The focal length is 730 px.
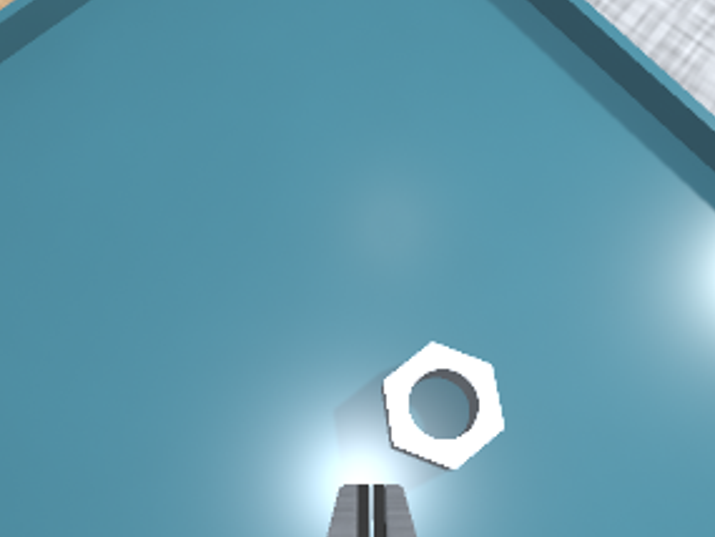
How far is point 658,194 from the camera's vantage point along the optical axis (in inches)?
7.77

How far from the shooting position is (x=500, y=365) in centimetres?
18.3

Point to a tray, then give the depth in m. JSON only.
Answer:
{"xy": [222, 309], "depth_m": 0.186}

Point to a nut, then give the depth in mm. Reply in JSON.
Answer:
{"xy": [472, 390], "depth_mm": 170}

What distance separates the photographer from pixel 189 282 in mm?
188

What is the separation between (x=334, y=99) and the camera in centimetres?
20.5

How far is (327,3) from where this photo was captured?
0.702 feet

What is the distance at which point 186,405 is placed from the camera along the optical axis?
0.18m

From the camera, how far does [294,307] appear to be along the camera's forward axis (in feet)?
0.61

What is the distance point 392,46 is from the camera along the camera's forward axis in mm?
210
